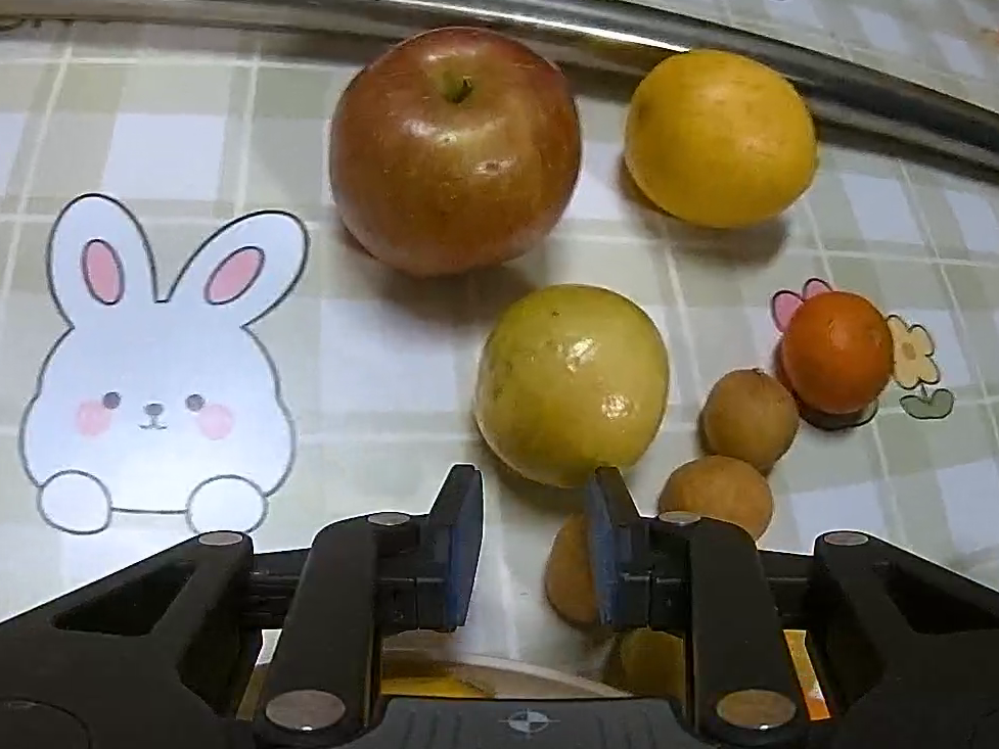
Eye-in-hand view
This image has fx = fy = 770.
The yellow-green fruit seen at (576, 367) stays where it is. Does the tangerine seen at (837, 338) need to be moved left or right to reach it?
left

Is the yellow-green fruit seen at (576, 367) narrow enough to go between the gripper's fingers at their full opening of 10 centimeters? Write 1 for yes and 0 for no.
1

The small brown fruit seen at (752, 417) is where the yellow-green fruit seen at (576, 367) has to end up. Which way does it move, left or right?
right

